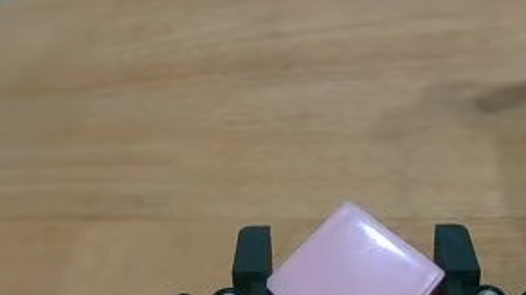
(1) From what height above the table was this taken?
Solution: The lens's height over the table is 26.1 centimeters.
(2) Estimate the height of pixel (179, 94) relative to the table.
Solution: Measured up from the table, pixel (179, 94) is at 0.0 centimeters.
